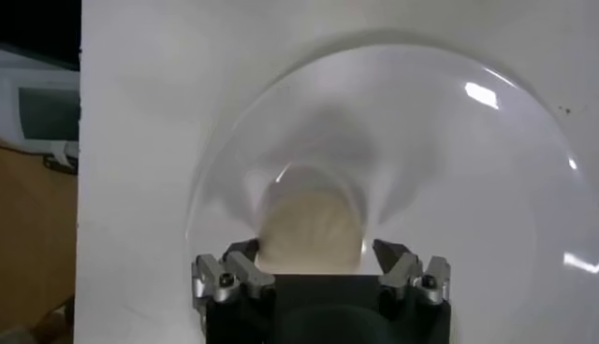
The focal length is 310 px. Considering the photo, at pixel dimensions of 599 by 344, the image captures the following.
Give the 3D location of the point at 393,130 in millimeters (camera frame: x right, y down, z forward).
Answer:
(72, -34, 243)

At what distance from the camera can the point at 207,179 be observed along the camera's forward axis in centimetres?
22.4

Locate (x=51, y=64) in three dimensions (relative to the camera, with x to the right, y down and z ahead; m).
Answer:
(-0.587, -0.253, 0.708)

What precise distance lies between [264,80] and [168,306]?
0.20 m

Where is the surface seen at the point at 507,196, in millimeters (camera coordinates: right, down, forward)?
(166, 19, 247)

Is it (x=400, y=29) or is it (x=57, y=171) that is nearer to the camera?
(x=400, y=29)

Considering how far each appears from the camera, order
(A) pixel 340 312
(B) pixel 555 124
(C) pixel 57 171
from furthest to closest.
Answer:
(C) pixel 57 171 → (B) pixel 555 124 → (A) pixel 340 312

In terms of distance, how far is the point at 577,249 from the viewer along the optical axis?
0.24 meters

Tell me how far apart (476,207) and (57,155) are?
0.87 m

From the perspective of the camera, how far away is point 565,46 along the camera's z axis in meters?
0.25

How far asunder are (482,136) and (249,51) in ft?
0.65

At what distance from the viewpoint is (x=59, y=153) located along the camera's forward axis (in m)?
0.72

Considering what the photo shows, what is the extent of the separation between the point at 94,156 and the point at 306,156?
0.17m

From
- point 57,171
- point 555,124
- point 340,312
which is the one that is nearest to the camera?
point 340,312

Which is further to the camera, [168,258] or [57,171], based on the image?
[57,171]

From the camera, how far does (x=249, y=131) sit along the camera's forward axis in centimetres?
22.6

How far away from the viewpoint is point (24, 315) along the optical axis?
0.92 meters

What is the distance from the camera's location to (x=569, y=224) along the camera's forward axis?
24.2 cm

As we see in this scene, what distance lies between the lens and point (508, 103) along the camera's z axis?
23.2 centimetres

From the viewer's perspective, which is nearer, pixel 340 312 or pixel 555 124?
pixel 340 312

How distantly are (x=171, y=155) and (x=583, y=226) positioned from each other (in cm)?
33.2

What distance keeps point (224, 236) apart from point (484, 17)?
0.901 ft

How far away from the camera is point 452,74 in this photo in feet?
0.75
